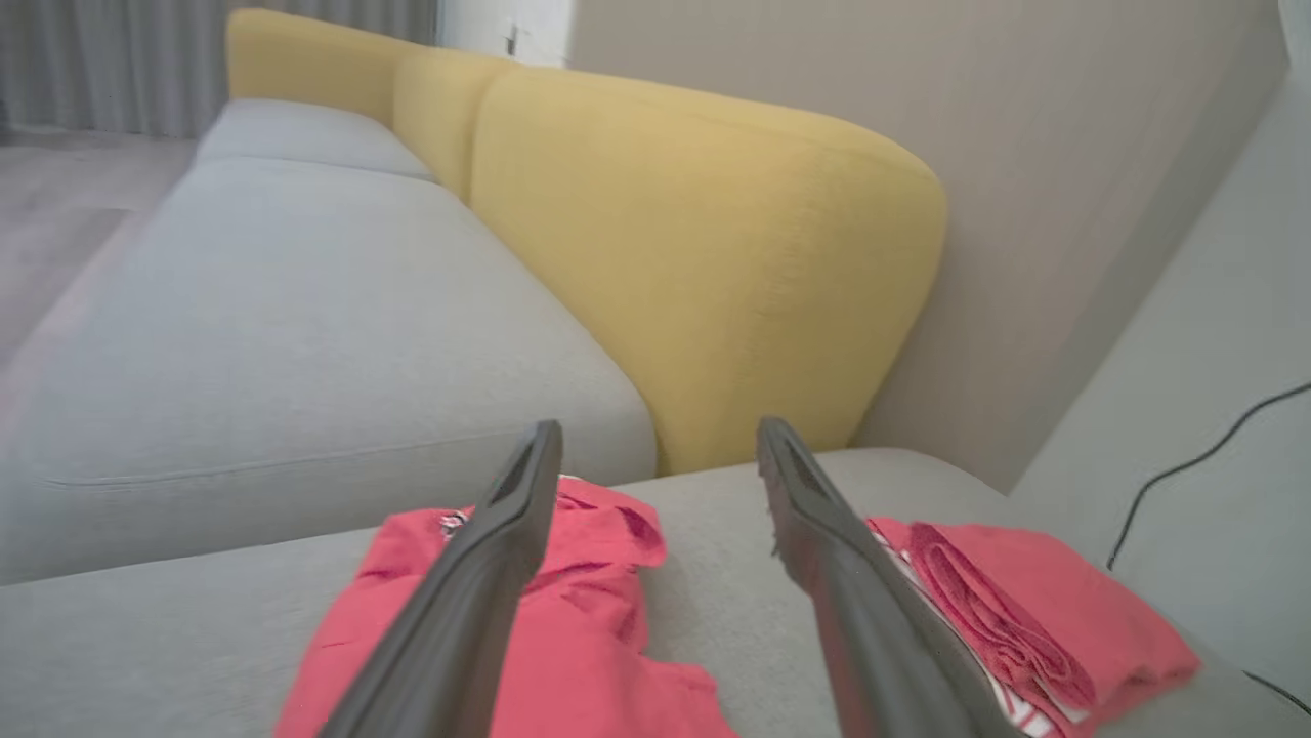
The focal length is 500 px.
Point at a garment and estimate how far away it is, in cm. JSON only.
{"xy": [585, 688], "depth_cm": 19.2}
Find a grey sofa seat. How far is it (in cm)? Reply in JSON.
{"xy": [147, 647], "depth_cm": 21.2}
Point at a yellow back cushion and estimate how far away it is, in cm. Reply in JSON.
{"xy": [721, 221], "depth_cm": 54.3}
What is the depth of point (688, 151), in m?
0.60
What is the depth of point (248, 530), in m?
0.37
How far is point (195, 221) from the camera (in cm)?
66.9
